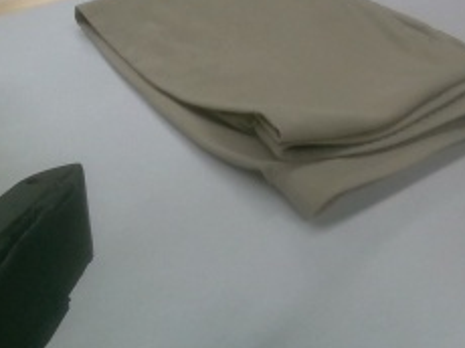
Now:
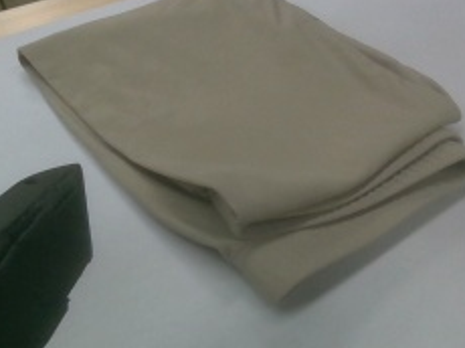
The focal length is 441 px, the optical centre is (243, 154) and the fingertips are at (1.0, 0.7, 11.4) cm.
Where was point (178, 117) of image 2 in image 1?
[222, 67]
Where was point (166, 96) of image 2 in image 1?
[211, 49]
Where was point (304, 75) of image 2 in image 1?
[339, 36]
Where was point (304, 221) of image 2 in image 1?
[338, 151]
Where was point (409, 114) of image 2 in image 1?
[437, 67]
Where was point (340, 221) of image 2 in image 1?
[370, 154]
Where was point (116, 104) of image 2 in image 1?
[165, 55]
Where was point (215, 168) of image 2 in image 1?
[258, 104]
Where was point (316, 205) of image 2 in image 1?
[350, 136]
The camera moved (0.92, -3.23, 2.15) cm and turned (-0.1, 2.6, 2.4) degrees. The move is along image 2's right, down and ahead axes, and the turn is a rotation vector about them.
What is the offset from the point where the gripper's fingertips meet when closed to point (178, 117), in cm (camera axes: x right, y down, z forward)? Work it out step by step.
Match in image 1: (222, 67)
Lens distortion: small
Corrected for the turn = (222, 67) rotated by (0.1, -2.6, -2.4) degrees = (198, 67)
Disparity in y = 67 - 117 = -50 px
Pixels from centre = 67 - 154 = -87 px
Depth = (focal length * move down - pixels from centre * move ahead) / disparity = (441 * (-3.23) - (-87) * 2.15) / (-50) = (-1424.43 - (-187.05)) / (-50) = -1237.38 / (-50) = 24.7 cm
Right of the camera = (x - centre x) * depth / focal length = (178 - 243) * 24.7 / 441 = -3.6 cm
Down from the camera = (y - centre y) * depth / focal length = (117 - 154) * 24.7 / 441 = -2.1 cm
From the fingertips = (right, down, depth) - fingertips = (-3.6, -2.1, 24.7) - (1.0, 0.7, 11.4) = (-4.6, -2.8, 13.3) cm
Between the fingers? no
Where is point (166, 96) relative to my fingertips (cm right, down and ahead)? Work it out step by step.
Match in image 1: (211, 49)
Lens distortion: small
Corrected for the turn = (211, 49) rotated by (0.1, -2.6, -2.4) degrees = (186, 50)
Disparity in y = 50 - 96 = -46 px
Pixels from centre = 50 - 154 = -104 px
Depth = (focal length * move down - pixels from centre * move ahead) / disparity = (441 * (-3.23) - (-104) * 2.15) / (-46) = (-1424.43 - (-223.6)) / (-46) = -1200.83 / (-46) = 26.1 cm
Right of the camera = (x - centre x) * depth / focal length = (166 - 243) * 26.1 / 441 = -4.6 cm
Down from the camera = (y - centre y) * depth / focal length = (96 - 154) * 26.1 / 441 = -3.4 cm
From the fingertips = (right, down, depth) - fingertips = (-4.6, -3.4, 26.1) - (1.0, 0.7, 11.4) = (-5.6, -4.1, 14.7) cm
Between the fingers? no
